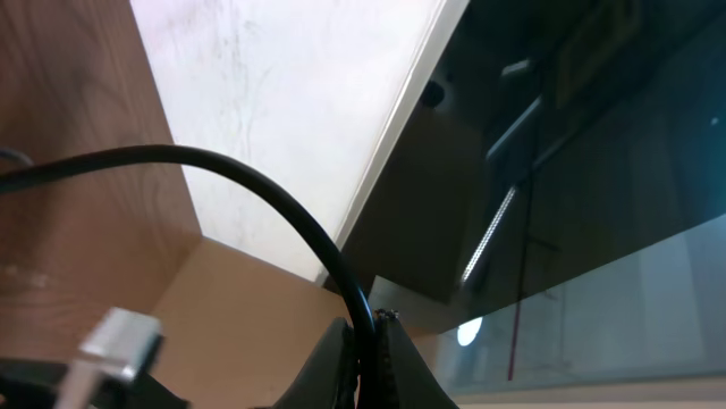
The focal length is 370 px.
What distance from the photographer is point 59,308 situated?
0.58m

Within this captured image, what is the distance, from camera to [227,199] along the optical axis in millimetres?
825

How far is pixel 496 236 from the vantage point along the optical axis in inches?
28.61

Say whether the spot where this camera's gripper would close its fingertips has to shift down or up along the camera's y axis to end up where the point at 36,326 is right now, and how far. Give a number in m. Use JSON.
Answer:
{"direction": "down", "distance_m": 0.149}

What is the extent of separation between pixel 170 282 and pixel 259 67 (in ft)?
2.44

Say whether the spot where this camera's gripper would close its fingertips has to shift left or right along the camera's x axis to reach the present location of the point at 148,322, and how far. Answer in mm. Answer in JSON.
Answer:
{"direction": "left", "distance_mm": 113}

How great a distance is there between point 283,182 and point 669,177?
59.7cm

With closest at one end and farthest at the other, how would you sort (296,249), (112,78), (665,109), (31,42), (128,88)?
(31,42) → (665,109) → (112,78) → (128,88) → (296,249)

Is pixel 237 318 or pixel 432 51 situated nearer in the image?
pixel 432 51

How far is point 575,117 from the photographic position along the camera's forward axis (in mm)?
471

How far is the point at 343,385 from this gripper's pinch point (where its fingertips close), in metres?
0.03

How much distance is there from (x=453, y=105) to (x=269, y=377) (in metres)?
0.80

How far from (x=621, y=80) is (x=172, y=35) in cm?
55.4

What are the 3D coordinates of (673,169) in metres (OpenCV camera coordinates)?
(0.406, -0.046, 0.481)

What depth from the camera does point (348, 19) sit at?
0.38 metres

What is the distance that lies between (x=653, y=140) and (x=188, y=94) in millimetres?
653

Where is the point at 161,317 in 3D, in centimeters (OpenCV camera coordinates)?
(-52.4, 28.9, 93.8)

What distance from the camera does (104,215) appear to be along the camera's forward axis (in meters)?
0.59

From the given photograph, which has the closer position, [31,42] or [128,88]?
[31,42]

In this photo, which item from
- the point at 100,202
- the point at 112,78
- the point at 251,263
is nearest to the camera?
the point at 112,78

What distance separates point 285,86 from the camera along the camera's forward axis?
488 millimetres

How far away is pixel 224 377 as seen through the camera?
2.974 ft

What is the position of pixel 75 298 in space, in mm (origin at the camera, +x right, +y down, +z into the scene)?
(-483, 155, 606)

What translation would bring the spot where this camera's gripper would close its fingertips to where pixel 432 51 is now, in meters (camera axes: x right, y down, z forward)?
(0.072, -0.197, 0.298)

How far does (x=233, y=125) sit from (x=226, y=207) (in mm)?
317

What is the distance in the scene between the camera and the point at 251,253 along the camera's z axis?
1061 millimetres

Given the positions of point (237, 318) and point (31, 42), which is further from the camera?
point (237, 318)
